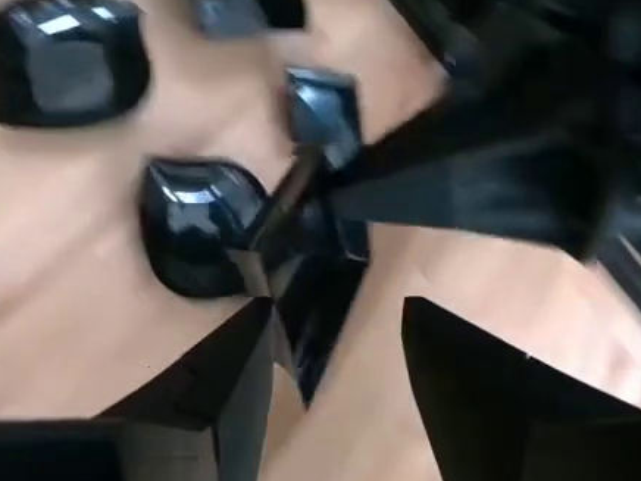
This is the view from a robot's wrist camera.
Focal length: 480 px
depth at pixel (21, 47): 264mm
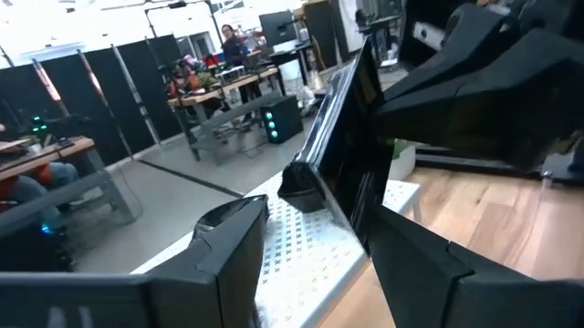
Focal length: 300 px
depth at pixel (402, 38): 208mm
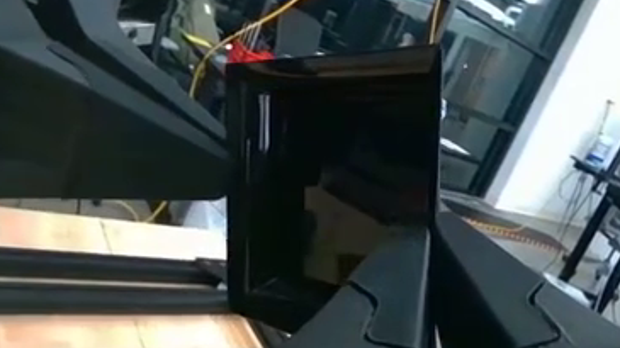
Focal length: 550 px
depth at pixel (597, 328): 59mm
